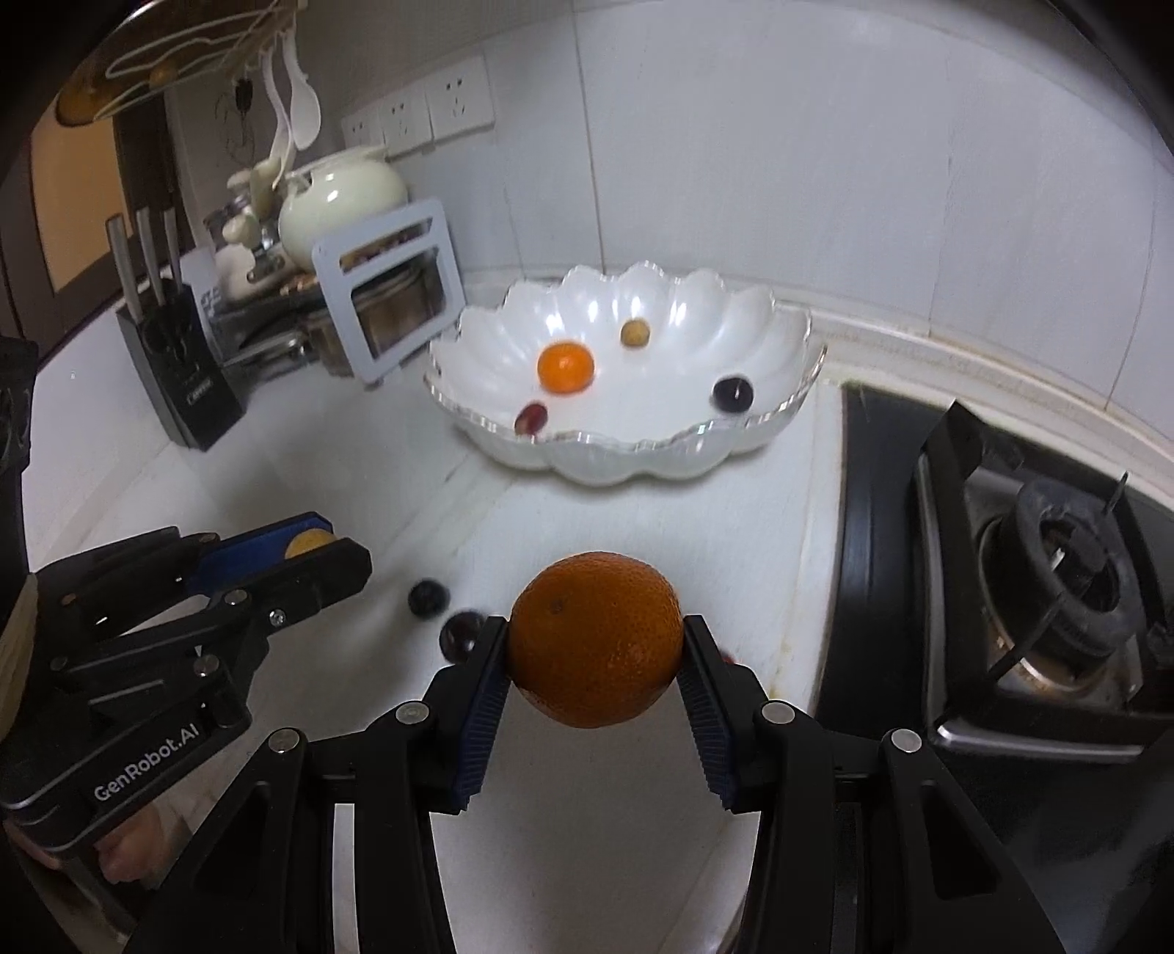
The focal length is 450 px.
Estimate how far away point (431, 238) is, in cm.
42.6
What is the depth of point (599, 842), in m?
0.143
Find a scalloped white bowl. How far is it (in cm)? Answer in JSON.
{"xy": [646, 415], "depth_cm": 32.5}
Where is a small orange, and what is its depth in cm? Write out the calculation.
Pixel: (564, 362)
Edge pixels: (537, 367), (593, 367)
Size in pixels = 593 - 537 = 56 px
Actual size ≈ 4.4 cm
Depth = focal length · actual size / size in pixels = 450 · 4.4 / 56 = 35.4 cm
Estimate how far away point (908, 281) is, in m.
0.300
